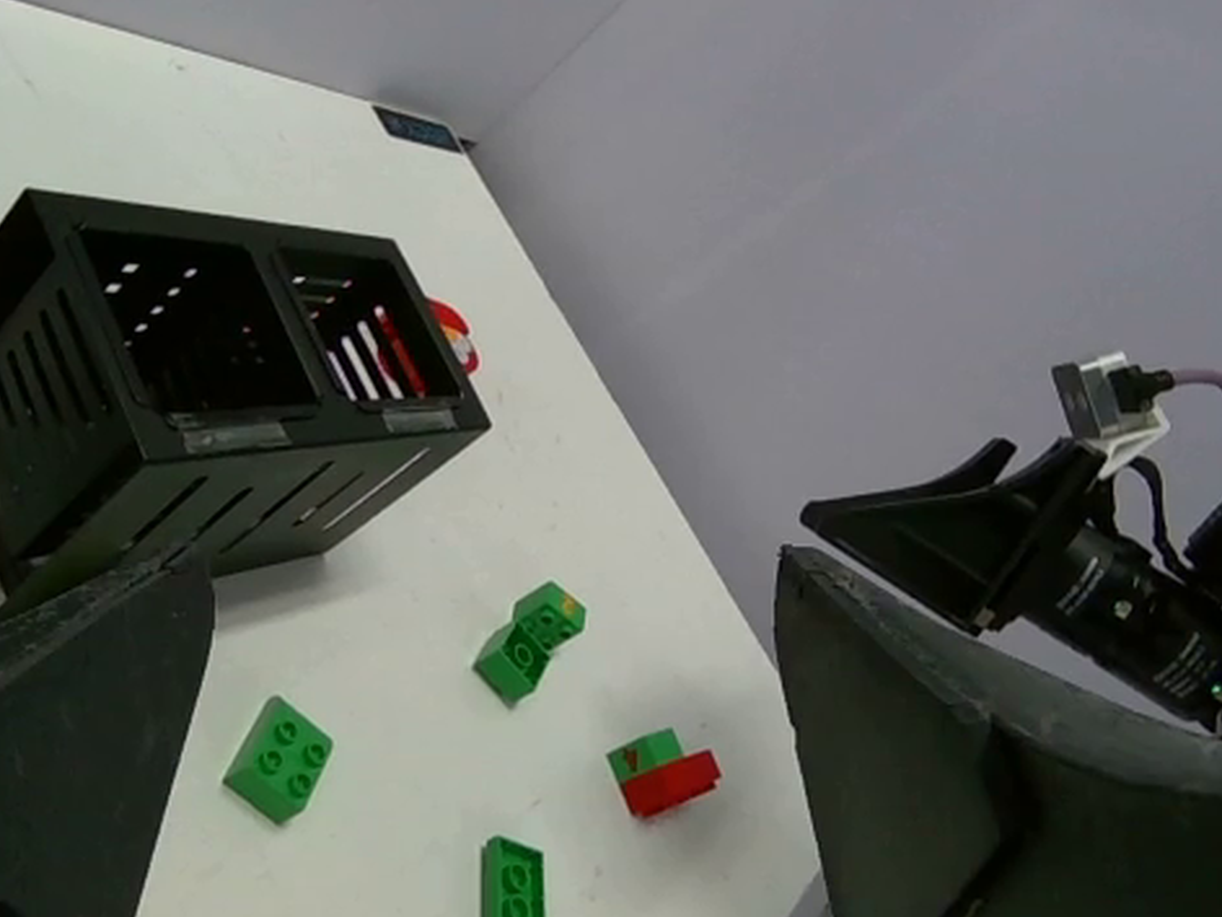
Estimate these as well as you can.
(1) Were the small green lego at (275, 768) swapped with the red lego at (689, 778), would the small green lego at (275, 768) move toward the left side of the frame?
Solution: No
(2) Rebuilding this photo as paper cutout layers, should the small green lego at (275, 768) be placed behind the red lego at (689, 778)?
Solution: No
(3) Relative to the small green lego at (275, 768), does the red lego at (689, 778) belong to the background or the foreground of the shot?
Solution: The background
(4) From the camera's view, the space between the red lego at (689, 778) and the small green lego at (275, 768) lies on which side of the small green lego at (275, 768), right or left?
Solution: Right
